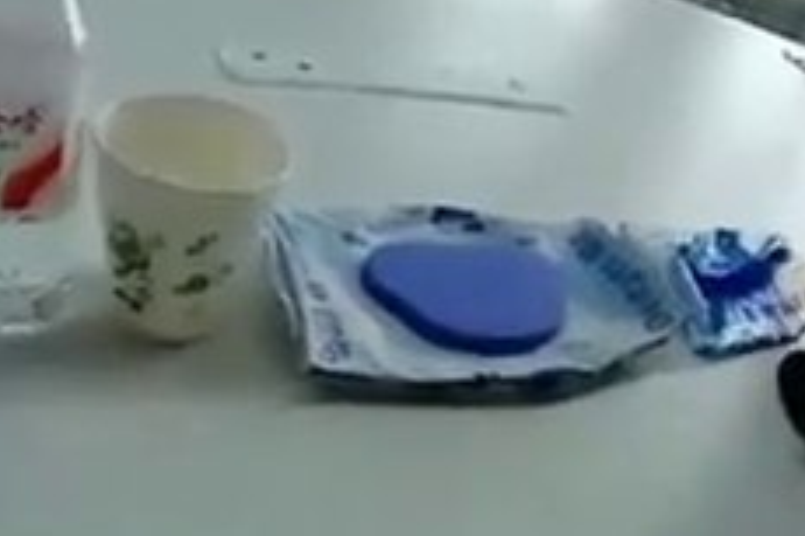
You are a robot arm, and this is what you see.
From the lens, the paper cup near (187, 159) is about 11.0 in away.
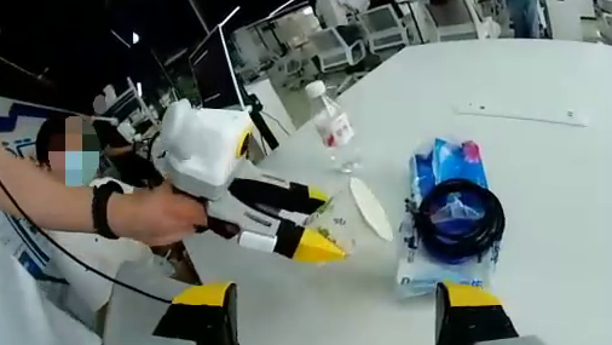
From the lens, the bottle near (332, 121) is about 16.4 in away.
